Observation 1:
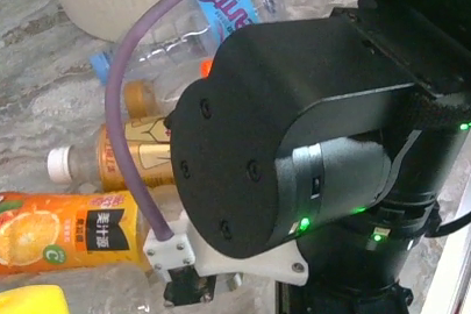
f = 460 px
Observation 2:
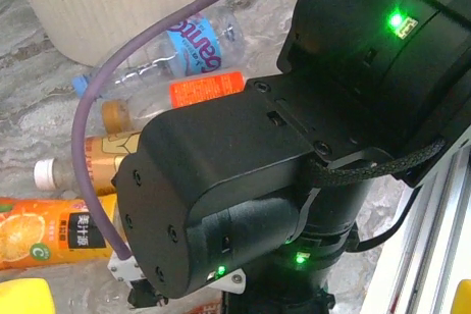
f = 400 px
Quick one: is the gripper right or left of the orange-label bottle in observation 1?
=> right
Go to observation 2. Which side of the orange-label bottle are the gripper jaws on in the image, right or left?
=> right
